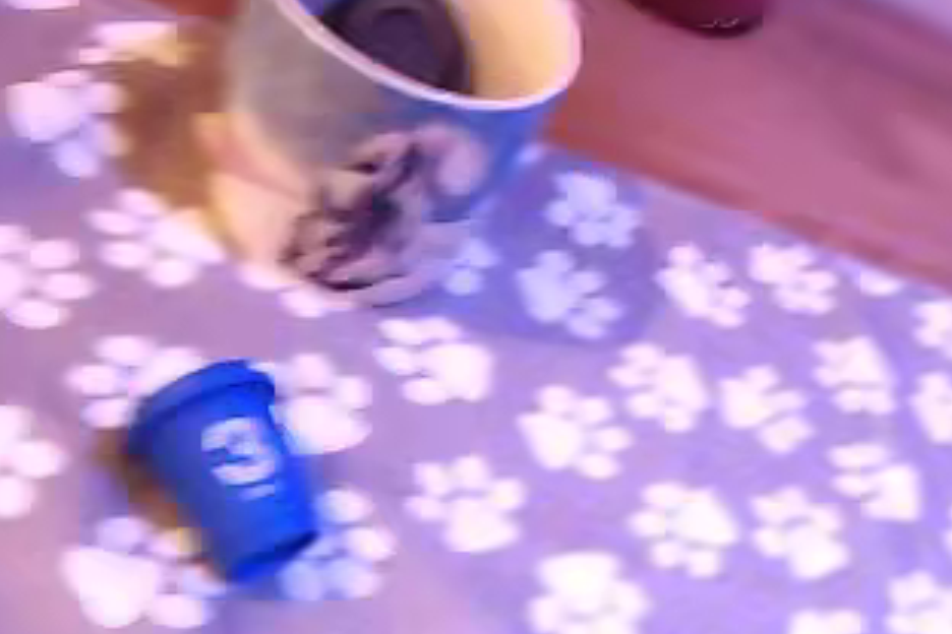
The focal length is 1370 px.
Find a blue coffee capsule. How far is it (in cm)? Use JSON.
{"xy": [224, 464], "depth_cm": 30.0}
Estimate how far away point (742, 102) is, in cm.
54.2
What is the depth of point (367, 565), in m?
0.333
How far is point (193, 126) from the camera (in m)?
0.390
